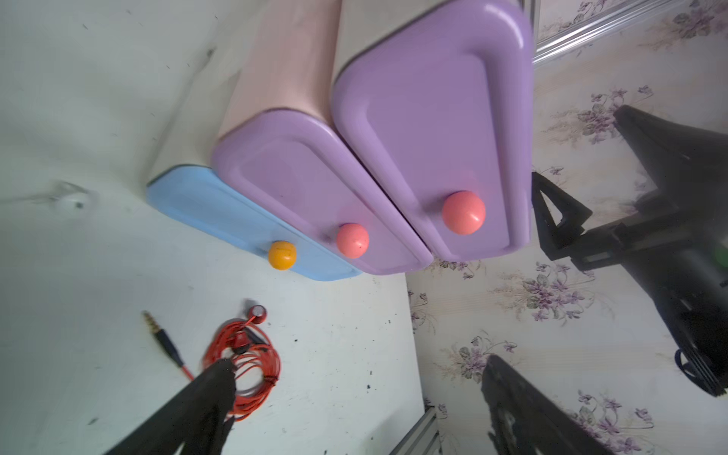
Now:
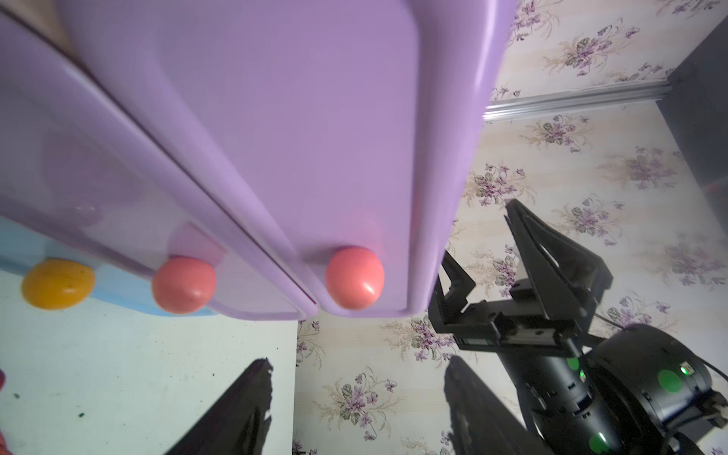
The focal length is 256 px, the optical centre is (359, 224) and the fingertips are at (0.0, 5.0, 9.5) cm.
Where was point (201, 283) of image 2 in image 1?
[362, 238]
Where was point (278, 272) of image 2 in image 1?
[404, 223]
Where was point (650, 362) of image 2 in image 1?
out of view
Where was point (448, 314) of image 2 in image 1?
[562, 239]
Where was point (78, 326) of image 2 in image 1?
[284, 287]
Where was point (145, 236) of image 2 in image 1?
[327, 214]
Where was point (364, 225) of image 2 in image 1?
[464, 176]
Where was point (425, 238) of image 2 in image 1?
[513, 174]
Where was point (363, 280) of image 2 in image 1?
[469, 212]
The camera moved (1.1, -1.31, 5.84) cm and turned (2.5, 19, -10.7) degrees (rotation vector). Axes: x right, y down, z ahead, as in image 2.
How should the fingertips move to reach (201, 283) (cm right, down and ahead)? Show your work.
Match in image 1: (362, 238)
Lens distortion: small
With the camera's turn undone = (362, 238) rotated by (-2.5, -19, 10.7) degrees = (271, 242)
Parallax in x = 271 − 201 = 70 px
Pixels from centre = 271 − 359 = -88 px
Depth = (focal length × move right − pixels from centre × move ahead) ÷ parallax = (256 × 1.1 − (-88) × 5.84) ÷ 70 = (281.6 − (-513.92)) ÷ 70 = 795.52 ÷ 70 = 11.4 cm
Right of the camera = (x − centre x) × depth ÷ focal length = (201 − 359) × 11.4 ÷ 256 = -7.0 cm
Down from the camera = (y − centre y) × depth ÷ focal length = (283 − 224) × 11.4 ÷ 256 = 2.6 cm
From the fingertips = (right, down, depth) − fingertips = (-7.0, 2.6, 11.4) − (0.0, 5.0, 9.5) = (-7.0, -2.4, 1.9) cm
If I closed now, would that point be between the fingertips? no
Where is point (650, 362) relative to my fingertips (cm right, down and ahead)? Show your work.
Match in image 1: out of view, so can't triangulate
Depth ≈ 20.7 cm
Right of the camera ≈ 23.7 cm
Down from the camera ≈ 10.5 cm
From the fingertips = (right, down, depth) − fingertips = (23.7, 10.5, 20.7) − (0.0, 5.0, 9.5) = (23.7, 5.5, 11.2) cm
If I closed now, would that point be between the fingertips? no
